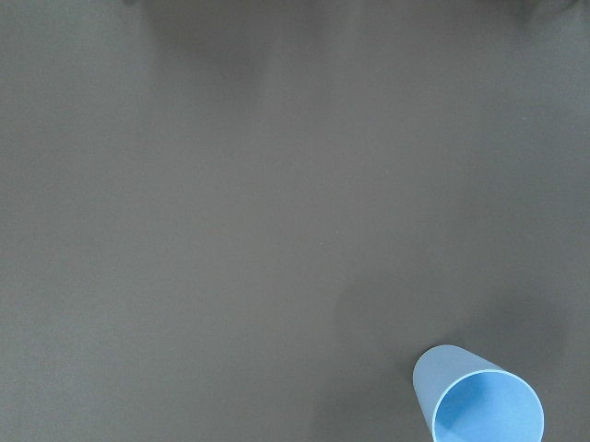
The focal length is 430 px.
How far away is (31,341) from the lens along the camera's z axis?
357mm

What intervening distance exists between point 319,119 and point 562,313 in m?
0.267

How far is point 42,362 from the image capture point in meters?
0.358

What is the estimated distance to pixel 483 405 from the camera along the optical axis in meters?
0.343

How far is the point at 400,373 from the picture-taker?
14.43 inches

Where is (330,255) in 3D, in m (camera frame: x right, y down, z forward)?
(0.029, 0.027, 0.361)

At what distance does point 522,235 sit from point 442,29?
0.609ft

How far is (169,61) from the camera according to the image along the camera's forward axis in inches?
13.85

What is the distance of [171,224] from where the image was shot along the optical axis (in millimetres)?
357

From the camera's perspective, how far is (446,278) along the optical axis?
0.364 meters

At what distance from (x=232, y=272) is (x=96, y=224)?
4.70 inches

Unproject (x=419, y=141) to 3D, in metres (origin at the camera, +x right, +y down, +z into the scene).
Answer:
(0.104, -0.069, 0.359)

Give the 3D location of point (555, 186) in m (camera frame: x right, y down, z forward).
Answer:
(0.221, -0.031, 0.363)

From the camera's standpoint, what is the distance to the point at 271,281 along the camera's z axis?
0.360 meters

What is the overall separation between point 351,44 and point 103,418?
1.234 feet

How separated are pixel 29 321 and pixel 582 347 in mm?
471

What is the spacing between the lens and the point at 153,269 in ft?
1.173

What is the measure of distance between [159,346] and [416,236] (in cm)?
23.5
